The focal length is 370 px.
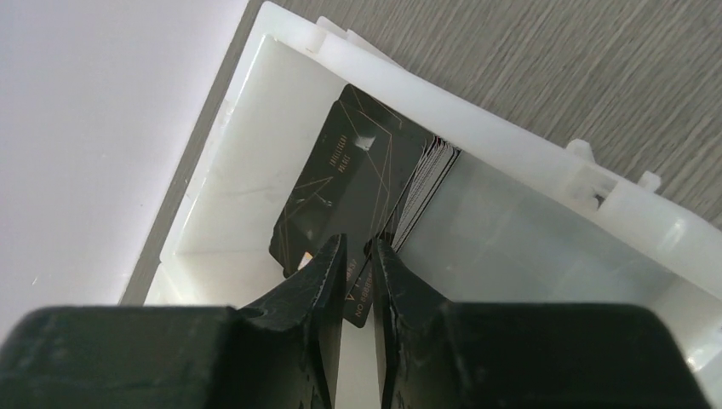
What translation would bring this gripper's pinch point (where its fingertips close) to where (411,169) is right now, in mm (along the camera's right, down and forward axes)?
(23, -31, 1)

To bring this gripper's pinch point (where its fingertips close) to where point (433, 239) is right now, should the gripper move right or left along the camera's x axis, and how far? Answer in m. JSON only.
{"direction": "right", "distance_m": 0.037}

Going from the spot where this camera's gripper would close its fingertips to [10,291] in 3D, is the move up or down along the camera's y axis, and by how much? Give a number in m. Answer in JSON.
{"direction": "down", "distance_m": 0.056}

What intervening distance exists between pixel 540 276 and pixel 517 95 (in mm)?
76

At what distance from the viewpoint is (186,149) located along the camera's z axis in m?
0.308

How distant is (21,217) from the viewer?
0.914ft

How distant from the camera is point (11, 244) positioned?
0.940 ft

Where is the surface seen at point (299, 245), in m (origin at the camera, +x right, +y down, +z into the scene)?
(-0.032, 0.020, 0.185)

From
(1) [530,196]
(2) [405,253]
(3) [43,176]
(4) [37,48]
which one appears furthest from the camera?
(3) [43,176]

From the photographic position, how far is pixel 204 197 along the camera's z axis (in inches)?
6.11

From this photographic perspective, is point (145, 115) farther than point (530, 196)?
Yes

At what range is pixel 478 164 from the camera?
0.163 m

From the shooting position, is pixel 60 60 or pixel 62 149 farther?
pixel 62 149

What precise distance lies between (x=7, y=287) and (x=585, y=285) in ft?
1.373

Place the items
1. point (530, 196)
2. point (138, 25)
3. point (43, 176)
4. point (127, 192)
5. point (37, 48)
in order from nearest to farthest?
point (530, 196) → point (37, 48) → point (138, 25) → point (43, 176) → point (127, 192)

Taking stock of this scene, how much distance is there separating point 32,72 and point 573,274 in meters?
0.321

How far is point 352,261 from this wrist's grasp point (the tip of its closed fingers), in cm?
1.7

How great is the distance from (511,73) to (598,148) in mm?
48

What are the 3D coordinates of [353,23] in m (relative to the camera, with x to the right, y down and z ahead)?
(-0.005, -0.104, 0.210)

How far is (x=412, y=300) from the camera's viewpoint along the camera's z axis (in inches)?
3.30

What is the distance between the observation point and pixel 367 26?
20.4 cm

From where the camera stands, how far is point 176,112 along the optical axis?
0.301 metres

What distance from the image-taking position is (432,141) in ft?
0.472

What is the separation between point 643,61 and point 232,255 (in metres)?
0.188

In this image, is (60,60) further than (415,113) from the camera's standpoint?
Yes

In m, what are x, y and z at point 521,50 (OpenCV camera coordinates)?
(0.068, -0.066, 0.156)

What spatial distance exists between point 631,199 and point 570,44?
107 mm
